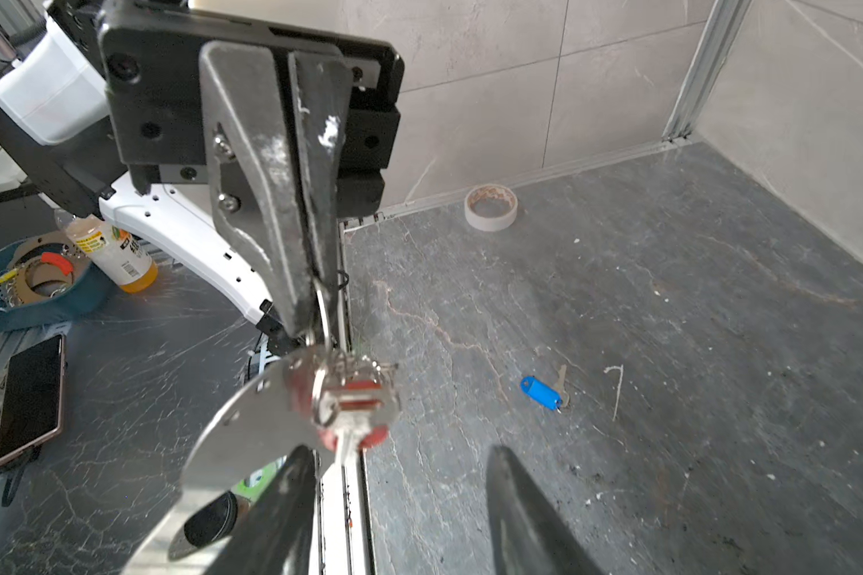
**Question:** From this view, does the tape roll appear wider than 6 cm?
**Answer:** yes

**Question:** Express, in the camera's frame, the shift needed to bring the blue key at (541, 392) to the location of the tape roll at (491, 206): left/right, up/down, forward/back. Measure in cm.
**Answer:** left 1.0 cm, then up 23.1 cm, then forward 22.2 cm

